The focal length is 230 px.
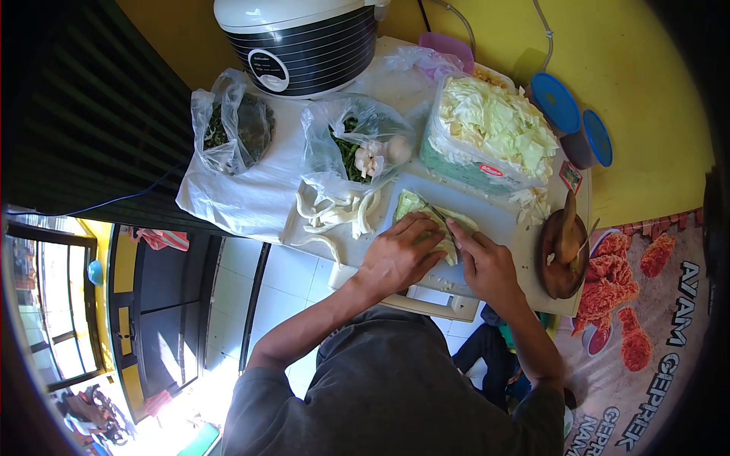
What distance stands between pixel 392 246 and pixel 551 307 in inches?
16.14

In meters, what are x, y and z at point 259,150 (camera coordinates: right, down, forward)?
(-0.172, -0.122, 0.344)

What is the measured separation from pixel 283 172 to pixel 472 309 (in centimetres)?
41.6

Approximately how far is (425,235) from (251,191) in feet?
0.957

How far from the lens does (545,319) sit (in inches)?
44.07

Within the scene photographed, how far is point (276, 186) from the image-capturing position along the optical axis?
0.361m

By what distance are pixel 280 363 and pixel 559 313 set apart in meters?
0.587

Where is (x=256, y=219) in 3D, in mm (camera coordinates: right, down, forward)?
(-176, -8, 353)

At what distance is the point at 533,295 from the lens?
368 millimetres

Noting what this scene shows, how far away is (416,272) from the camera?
321mm

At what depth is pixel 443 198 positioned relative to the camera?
364mm

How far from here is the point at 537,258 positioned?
0.372 metres

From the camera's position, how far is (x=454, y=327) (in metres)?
1.338

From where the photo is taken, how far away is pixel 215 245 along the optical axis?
1.173 meters

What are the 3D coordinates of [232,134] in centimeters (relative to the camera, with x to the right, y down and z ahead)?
(-17.9, -12.3, 26.5)

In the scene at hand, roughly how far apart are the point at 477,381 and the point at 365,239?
1.654m

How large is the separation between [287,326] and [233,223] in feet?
0.634

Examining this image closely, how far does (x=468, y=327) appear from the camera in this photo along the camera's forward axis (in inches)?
52.90
